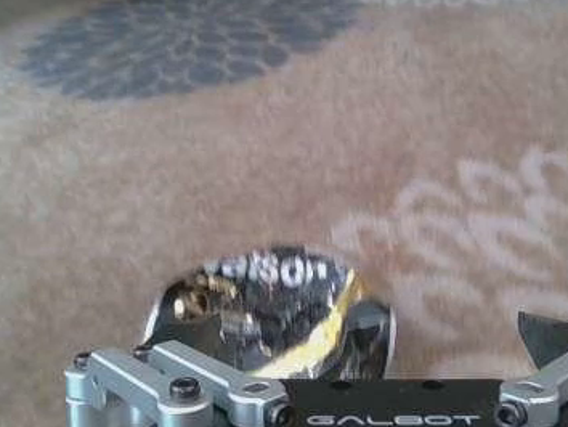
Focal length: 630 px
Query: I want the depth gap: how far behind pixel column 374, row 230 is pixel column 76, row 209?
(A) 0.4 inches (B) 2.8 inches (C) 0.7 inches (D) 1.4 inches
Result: (B) 2.8 inches
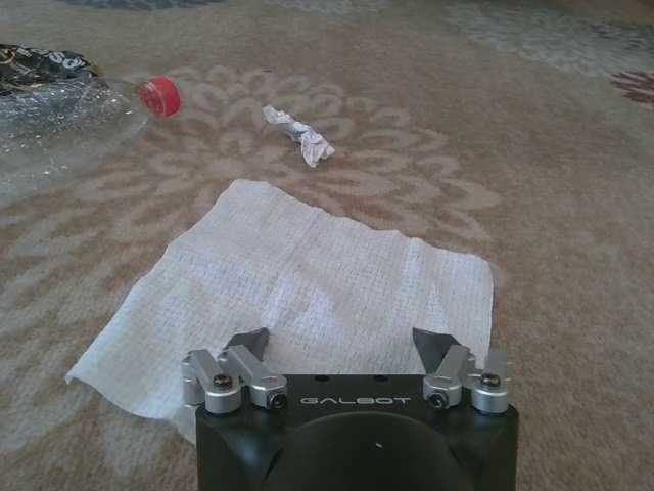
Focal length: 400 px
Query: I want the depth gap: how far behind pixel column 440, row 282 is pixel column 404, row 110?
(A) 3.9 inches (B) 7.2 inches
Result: (B) 7.2 inches
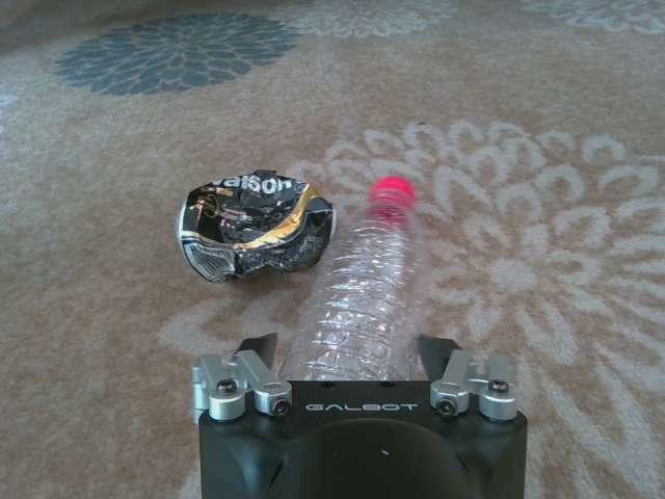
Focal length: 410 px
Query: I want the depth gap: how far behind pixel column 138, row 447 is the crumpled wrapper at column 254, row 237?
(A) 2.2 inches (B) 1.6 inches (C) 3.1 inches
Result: (A) 2.2 inches
